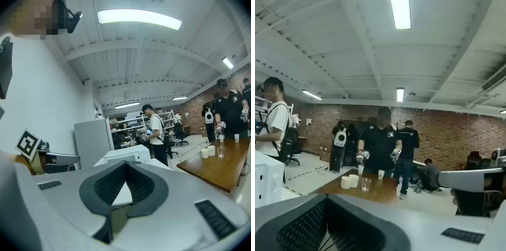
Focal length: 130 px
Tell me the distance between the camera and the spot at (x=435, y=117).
about 519 centimetres

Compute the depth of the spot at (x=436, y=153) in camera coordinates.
about 501 centimetres

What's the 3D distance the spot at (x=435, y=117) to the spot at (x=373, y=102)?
about 243 centimetres

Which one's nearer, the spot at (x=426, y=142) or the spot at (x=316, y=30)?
the spot at (x=316, y=30)

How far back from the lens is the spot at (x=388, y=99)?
about 539 centimetres

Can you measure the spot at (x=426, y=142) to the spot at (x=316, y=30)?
about 479 centimetres

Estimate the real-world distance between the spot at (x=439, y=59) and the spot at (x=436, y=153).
about 331 centimetres

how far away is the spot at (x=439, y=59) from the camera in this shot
about 277 centimetres

